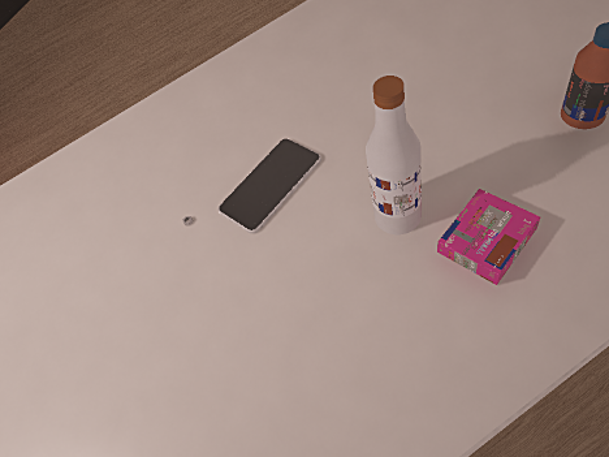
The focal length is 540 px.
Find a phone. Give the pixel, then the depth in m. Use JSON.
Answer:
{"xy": [270, 185], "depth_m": 0.778}

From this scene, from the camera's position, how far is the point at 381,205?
663 millimetres

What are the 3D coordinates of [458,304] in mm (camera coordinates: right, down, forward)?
(177, 87, 647)

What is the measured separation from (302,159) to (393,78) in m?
0.28

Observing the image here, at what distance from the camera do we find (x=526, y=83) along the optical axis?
2.637ft

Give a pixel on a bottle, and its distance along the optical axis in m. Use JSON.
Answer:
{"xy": [595, 78], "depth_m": 0.672}

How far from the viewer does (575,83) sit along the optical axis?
0.70m

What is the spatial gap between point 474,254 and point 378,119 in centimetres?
20.6

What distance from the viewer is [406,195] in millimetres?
639

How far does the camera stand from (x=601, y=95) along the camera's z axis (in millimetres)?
692

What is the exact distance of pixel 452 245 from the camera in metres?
0.66

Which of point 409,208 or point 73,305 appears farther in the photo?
point 73,305

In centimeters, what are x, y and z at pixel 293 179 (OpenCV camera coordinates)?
(-1.7, -7.1, 77.7)

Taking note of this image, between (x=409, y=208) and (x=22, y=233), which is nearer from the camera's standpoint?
(x=409, y=208)

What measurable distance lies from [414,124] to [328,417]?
43.1 centimetres

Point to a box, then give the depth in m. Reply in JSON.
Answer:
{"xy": [488, 236], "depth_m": 0.655}

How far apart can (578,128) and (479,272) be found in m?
0.26

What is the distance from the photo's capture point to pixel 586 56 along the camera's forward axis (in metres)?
0.67

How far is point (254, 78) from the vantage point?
919 millimetres
